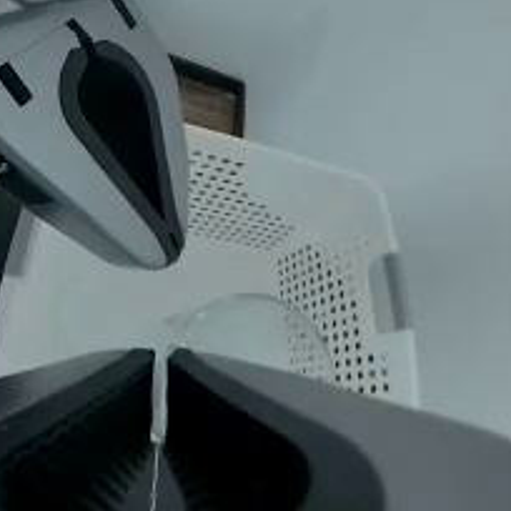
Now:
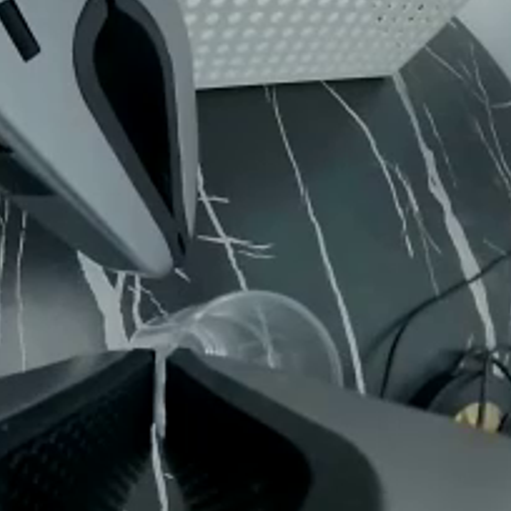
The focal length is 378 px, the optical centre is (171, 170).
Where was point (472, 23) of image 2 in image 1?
hidden
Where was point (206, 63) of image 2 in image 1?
hidden
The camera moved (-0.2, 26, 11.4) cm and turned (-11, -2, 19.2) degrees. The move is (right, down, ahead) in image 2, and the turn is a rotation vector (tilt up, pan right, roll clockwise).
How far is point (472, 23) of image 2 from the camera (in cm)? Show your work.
Same point in image 1: hidden, so can't triangulate
Depth by eye: about 42.5 cm
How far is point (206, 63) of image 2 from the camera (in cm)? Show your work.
Same point in image 1: hidden, so can't triangulate
Depth by eye: about 28.5 cm
